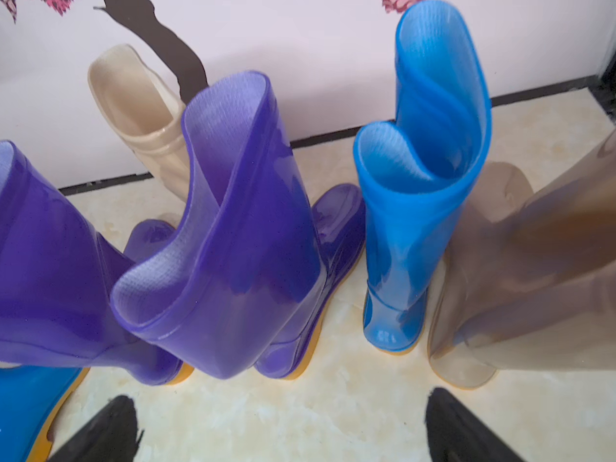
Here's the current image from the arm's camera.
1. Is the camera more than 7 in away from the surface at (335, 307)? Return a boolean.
True
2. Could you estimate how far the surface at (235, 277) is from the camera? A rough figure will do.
7 in.
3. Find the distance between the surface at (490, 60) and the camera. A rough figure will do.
20 in.
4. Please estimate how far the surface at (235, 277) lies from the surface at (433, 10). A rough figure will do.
7 in.
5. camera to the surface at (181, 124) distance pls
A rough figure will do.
8 in.
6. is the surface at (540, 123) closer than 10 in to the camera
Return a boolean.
False
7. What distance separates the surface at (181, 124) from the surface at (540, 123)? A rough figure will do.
19 in.
